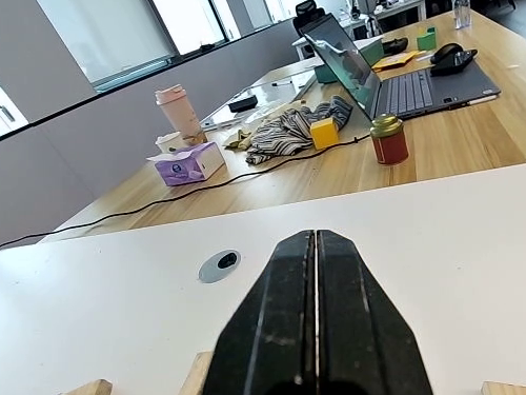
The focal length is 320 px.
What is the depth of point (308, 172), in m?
0.579
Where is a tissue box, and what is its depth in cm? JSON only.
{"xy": [188, 165], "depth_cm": 72.7}
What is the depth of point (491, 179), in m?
0.365
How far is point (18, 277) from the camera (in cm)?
58.4
